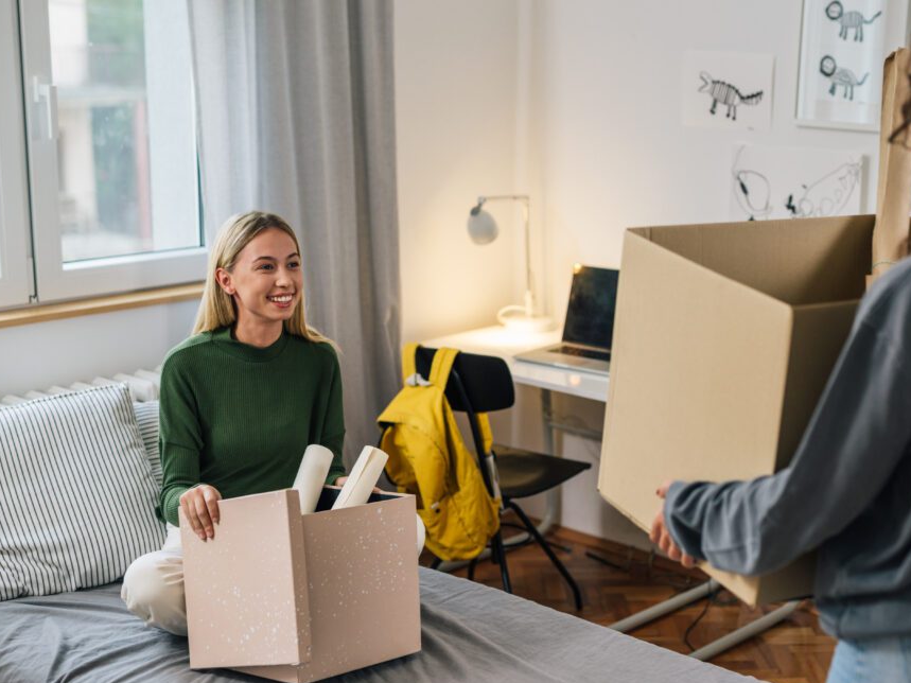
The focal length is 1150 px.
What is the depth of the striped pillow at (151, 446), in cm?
262.5
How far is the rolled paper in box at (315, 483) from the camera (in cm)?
209.0
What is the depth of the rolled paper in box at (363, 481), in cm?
205.9
